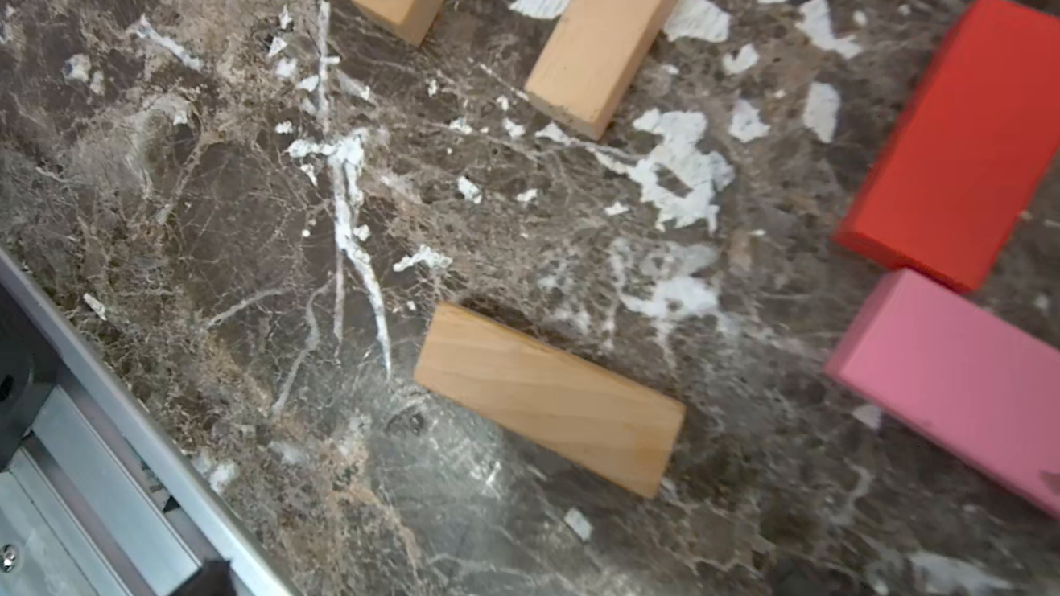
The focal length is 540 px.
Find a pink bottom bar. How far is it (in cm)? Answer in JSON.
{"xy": [1008, 401], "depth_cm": 12.0}
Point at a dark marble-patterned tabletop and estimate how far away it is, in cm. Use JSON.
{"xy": [236, 176], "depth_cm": 20.6}
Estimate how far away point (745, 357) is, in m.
0.150
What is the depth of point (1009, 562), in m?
0.130
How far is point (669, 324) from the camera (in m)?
0.157
